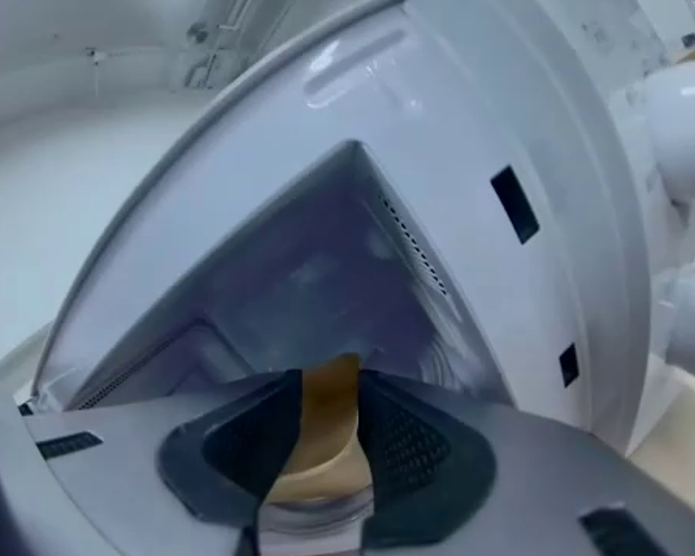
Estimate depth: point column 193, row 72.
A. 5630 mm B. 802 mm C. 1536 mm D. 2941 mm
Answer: C
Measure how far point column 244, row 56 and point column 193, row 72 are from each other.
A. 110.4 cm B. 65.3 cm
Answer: B
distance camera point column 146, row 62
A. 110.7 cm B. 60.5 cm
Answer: A
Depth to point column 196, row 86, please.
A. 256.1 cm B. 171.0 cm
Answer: B
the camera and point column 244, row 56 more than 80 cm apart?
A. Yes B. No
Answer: A
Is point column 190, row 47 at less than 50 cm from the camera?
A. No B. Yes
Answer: A
